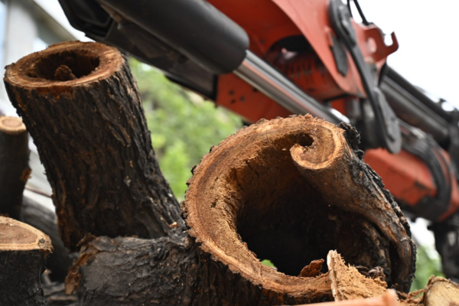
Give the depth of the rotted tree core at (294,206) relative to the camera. approximately 5.4ft
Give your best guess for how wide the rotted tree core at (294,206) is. approximately 1.6ft
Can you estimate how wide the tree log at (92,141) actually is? approximately 0.8ft
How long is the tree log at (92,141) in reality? approximately 1.6ft
